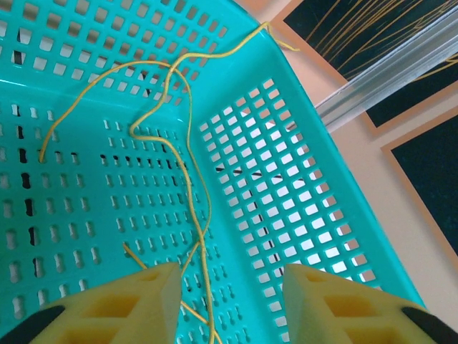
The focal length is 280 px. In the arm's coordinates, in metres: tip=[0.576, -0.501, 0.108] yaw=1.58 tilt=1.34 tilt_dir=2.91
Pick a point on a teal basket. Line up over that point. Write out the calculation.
Teal basket: at (286, 186)
Where the gripper would land: (105, 332)
Offset right in the image ≈ 0.086 m
Offset up in the image ≈ 0.108 m
Image right, in the arm's axes = (cos(yaw), sin(yaw)) = (cos(1.58), sin(1.58)) = (-0.009, 1.000)
Image up, in the arm's axes = (-sin(yaw), cos(yaw)) = (-1.000, -0.009)
Move = offset right × image right + offset up × image up = 0.086 × (-0.009, 1.000) + 0.108 × (-1.000, -0.009) = (-0.109, 0.085) m
Goal = tip + move = (0.576, -0.501) + (-0.109, 0.085) = (0.467, -0.416) m
Length of the move = √((-0.109)² + 0.085²) = 0.138 m
Lined up before the move (within 0.02 m)? 0.138 ≥ 0.02, so no
